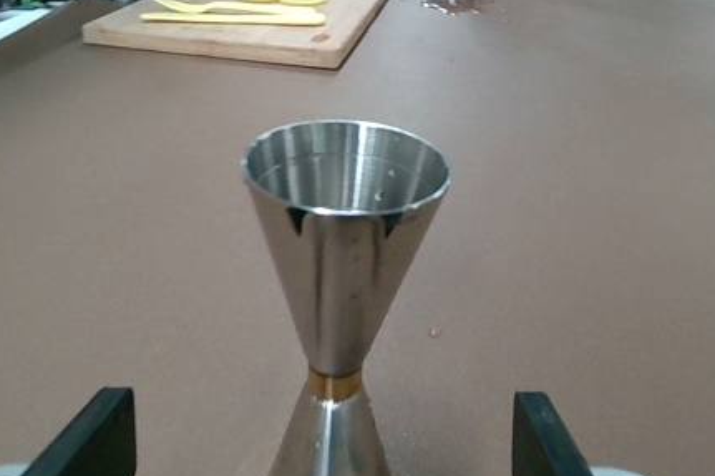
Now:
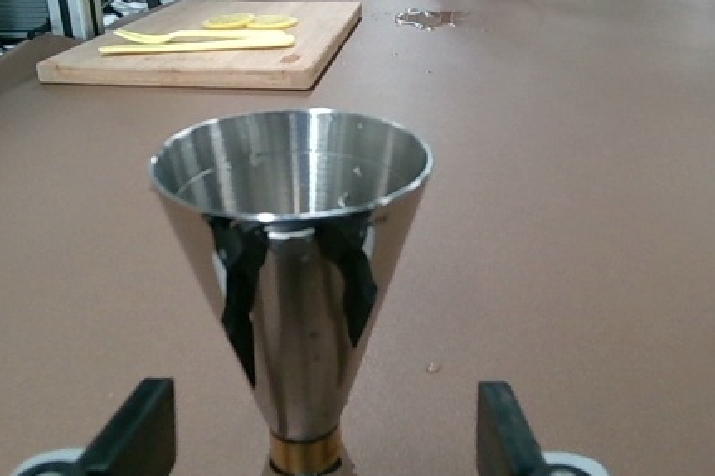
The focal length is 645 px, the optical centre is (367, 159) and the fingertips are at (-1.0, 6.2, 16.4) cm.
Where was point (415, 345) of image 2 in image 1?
[421, 312]
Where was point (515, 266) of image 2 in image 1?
[514, 251]
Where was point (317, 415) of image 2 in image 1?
[347, 358]
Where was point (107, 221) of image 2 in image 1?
[151, 181]
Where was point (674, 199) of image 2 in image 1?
[668, 200]
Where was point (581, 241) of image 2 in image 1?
[578, 233]
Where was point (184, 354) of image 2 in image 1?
[224, 305]
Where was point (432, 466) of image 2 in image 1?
[428, 411]
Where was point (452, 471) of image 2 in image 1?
[444, 417]
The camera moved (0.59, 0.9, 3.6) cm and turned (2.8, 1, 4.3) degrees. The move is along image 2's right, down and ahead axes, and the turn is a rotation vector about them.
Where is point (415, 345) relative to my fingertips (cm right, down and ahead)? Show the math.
Same point in image 1: (421, 312)
Lens distortion: small
Corrected for the turn = (421, 312) rotated by (-2.8, -1, -4.3) degrees = (423, 341)
Disparity in x = 423 − 415 = 8 px, too small to triangulate
Estimated depth ≈ 23.6 cm
Right of the camera = (x − centre x) × depth ÷ focal length = (415 − 367) × 23.6 ÷ 645 = 1.8 cm
Down from the camera = (y − centre y) × depth ÷ focal length = (345 − 159) × 23.6 ÷ 645 = 6.8 cm
From the fingertips = (right, down, depth) − fingertips = (1.8, 6.8, 23.6) − (-1.0, 6.2, 16.4) = (2.8, 0.6, 7.2) cm
Between the fingers? no
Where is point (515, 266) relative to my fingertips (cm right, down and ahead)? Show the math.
Same point in image 1: (514, 251)
Lens distortion: small
Corrected for the turn = (514, 251) rotated by (-2.8, -1, -4.3) degrees = (511, 272)
Disparity in y = 272 − 266 = 6 px, too small to triangulate
Estimated depth ≈ 28.6 cm
Right of the camera = (x − centre x) × depth ÷ focal length = (515 − 367) × 28.6 ÷ 645 = 6.6 cm
Down from the camera = (y − centre y) × depth ÷ focal length = (266 − 159) × 28.6 ÷ 645 = 4.7 cm
From the fingertips = (right, down, depth) − fingertips = (6.6, 4.7, 28.6) − (-1.0, 6.2, 16.4) = (7.6, -1.5, 12.2) cm
Between the fingers? no
